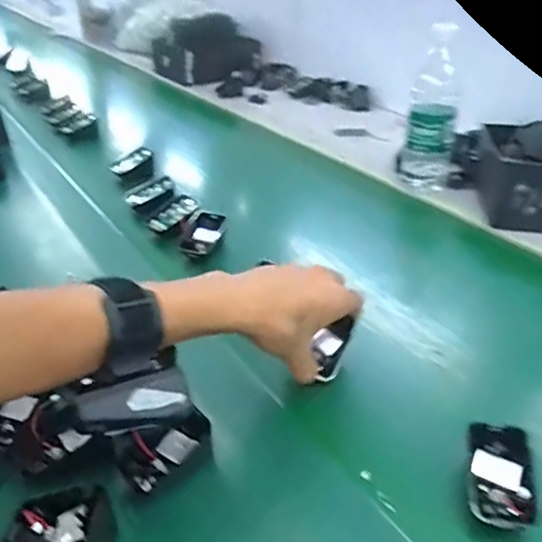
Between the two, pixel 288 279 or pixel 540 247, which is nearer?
pixel 288 279

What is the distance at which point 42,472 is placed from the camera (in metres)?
0.383

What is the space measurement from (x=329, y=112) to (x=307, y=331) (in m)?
1.005

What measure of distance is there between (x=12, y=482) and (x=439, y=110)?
690mm

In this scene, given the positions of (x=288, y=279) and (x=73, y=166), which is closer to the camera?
(x=288, y=279)

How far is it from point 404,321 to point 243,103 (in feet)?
2.946

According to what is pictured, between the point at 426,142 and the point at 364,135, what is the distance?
1.069 ft

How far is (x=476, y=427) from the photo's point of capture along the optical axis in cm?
39.4

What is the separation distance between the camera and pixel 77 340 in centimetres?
31.3

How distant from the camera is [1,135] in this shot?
1.007 m

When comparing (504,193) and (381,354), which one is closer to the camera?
(381,354)

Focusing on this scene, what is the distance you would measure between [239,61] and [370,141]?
620mm

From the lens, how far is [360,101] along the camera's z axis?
1235mm

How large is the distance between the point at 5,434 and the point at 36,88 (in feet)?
3.840

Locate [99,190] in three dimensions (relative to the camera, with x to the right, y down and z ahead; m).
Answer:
(-0.365, -0.171, 1.153)

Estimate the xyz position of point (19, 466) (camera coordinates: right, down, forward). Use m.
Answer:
(-0.183, 0.141, 0.393)

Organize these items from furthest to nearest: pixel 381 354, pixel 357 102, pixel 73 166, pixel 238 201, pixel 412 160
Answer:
pixel 238 201, pixel 357 102, pixel 73 166, pixel 412 160, pixel 381 354

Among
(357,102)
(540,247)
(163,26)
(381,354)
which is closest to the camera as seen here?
(381,354)

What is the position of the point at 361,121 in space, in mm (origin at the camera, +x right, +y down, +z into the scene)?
(187, -309, 1118)

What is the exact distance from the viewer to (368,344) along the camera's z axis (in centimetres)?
52.2

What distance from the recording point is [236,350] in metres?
0.471

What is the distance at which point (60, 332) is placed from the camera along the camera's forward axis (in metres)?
0.306

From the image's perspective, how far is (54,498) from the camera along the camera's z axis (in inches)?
14.45
